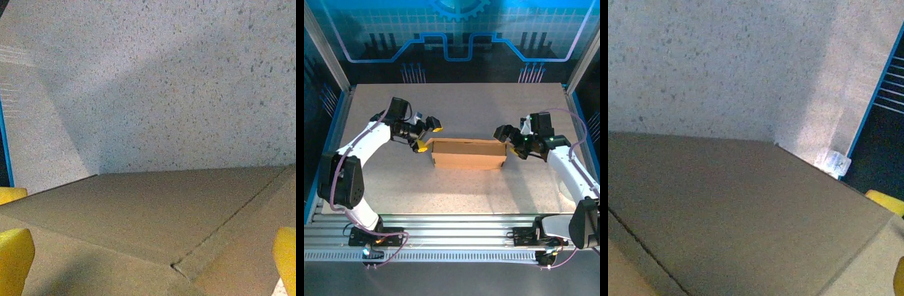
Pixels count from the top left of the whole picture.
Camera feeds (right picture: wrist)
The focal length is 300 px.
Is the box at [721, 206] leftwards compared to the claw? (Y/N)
Y.

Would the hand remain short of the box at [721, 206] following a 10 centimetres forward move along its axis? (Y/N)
N.

